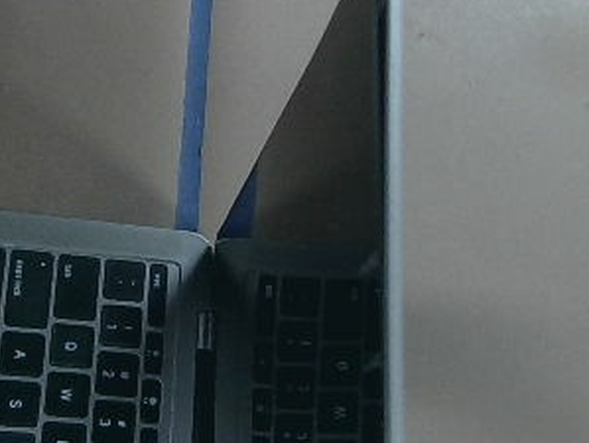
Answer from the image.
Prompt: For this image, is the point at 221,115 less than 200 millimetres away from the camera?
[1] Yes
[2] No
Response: 2

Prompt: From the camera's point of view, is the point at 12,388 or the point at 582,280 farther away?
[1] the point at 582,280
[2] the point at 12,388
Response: 1

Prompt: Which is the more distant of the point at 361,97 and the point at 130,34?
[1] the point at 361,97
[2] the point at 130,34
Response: 2

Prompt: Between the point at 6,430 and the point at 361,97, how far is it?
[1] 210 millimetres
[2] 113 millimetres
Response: 1

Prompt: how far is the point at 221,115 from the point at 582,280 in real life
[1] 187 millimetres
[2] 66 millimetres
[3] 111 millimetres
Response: 1

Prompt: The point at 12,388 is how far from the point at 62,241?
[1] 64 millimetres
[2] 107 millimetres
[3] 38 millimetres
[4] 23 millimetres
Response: 1

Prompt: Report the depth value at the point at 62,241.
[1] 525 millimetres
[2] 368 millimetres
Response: 2

